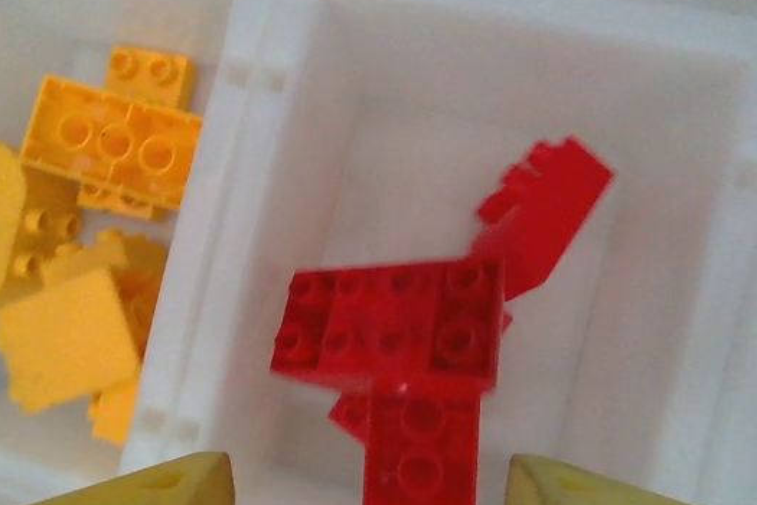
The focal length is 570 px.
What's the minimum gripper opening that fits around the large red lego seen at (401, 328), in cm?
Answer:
around 3.2 centimeters
